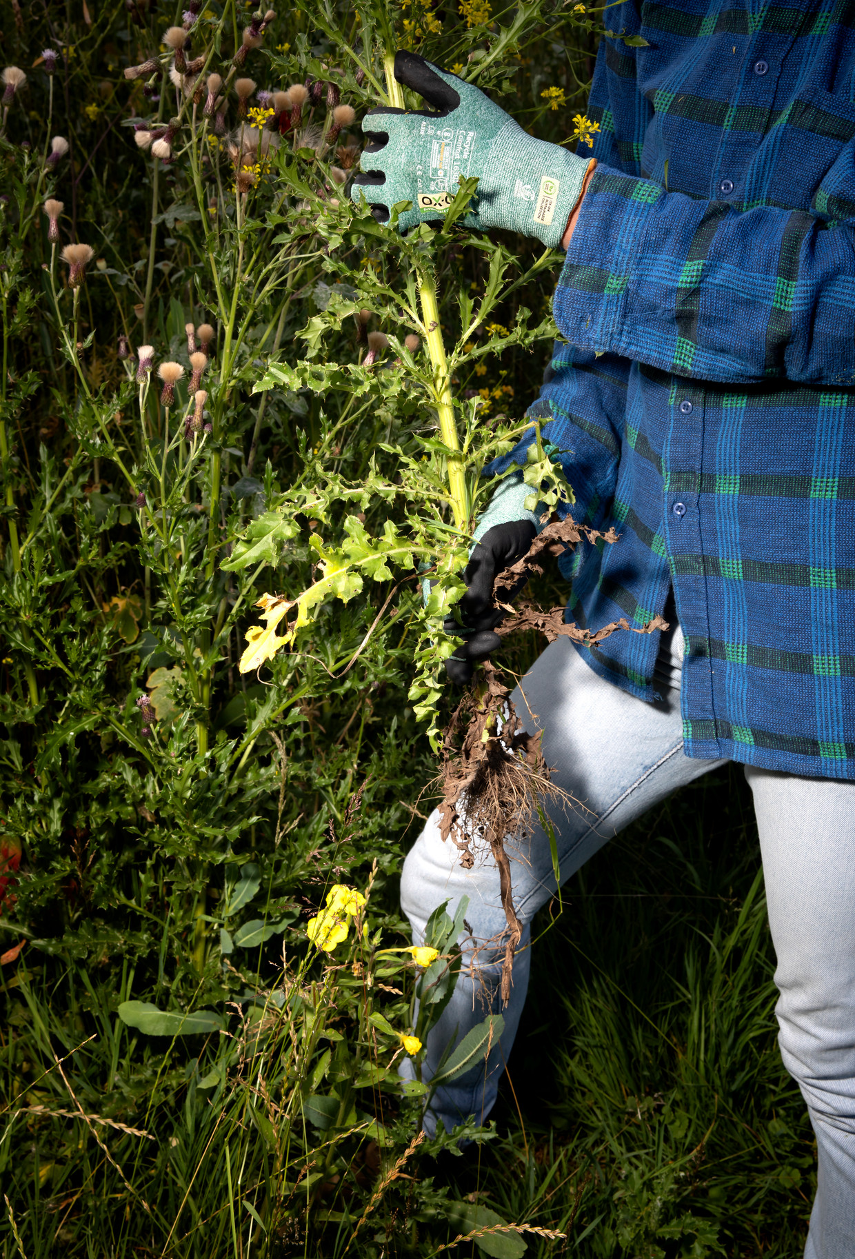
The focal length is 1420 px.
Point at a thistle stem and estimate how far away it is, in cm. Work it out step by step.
Position in the image: (436, 347)
Endpoints: (391, 52), (463, 528)
Span in the image = sqrt((463 - 391)**2 + (528 - 52)**2) = 481 px
True span ~ 36.7 cm
Distance = focal length * true span / span in the image = 1420 * 36.7 / 481 = 108.3 cm
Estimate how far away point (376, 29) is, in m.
1.054
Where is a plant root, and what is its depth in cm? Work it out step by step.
Position in the image: (500, 737)
Endpoints: (504, 1001), (557, 521)
Span in the image = sqrt((557 - 504)**2 + (1001 - 521)**2) = 483 px
True span ~ 39.4 cm
Distance = focal length * true span / span in the image = 1420 * 39.4 / 483 = 115.8 cm
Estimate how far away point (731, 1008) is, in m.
1.522
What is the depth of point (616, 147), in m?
1.223
